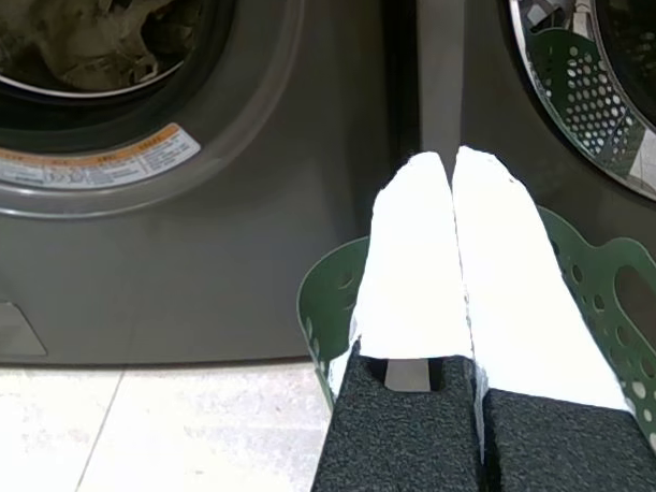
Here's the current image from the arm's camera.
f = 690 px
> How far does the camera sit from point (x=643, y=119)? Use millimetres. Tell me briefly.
Measured from the camera, point (x=643, y=119) is 600 millimetres away.
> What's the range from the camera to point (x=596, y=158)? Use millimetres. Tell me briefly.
The distance from the camera to point (x=596, y=158) is 641 millimetres.
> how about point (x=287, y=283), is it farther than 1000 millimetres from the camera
no
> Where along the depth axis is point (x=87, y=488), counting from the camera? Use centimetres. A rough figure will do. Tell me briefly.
The depth of point (x=87, y=488) is 89 centimetres.
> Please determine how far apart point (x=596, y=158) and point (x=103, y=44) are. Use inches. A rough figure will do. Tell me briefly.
The direct distance between point (x=596, y=158) and point (x=103, y=44) works out to 23 inches.
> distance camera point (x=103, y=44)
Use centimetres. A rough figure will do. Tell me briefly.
Seen from the camera, point (x=103, y=44) lies at a depth of 86 centimetres.
